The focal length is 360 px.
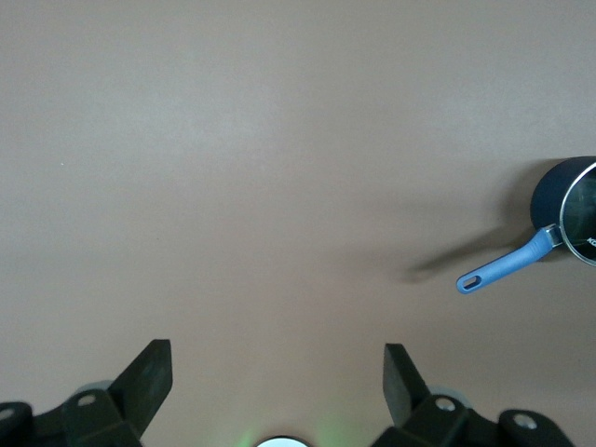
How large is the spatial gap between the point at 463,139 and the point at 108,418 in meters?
0.624

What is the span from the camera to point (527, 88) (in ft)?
1.893

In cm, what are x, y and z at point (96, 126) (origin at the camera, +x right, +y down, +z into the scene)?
(-34.6, -17.1, 60.5)

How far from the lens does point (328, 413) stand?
27.39 inches

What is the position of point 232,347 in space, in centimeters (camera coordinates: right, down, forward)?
(-12.9, 22.6, 67.5)

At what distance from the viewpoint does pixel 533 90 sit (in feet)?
1.894

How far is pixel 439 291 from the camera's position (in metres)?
0.643

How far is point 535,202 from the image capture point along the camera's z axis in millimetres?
595

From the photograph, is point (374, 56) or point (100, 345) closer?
point (374, 56)

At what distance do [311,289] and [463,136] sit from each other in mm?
365

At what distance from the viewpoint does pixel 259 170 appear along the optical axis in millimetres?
612

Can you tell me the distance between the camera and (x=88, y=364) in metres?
0.689

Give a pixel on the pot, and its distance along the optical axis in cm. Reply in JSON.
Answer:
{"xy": [559, 191], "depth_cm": 53.8}

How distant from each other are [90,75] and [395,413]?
0.676 meters

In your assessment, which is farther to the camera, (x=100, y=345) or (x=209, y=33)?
(x=100, y=345)

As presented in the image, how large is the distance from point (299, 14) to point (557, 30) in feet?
1.327

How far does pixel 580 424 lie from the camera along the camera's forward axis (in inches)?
27.00

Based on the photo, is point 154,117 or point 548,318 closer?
point 154,117
